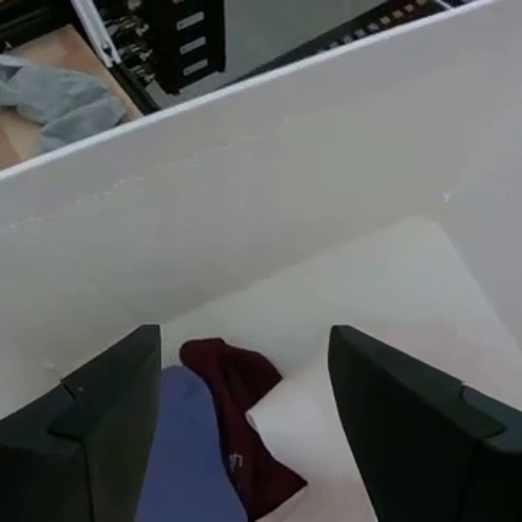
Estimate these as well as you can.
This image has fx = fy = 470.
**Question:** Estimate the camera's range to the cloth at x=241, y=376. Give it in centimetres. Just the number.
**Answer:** 31.7

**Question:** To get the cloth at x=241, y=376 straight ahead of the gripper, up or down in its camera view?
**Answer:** down

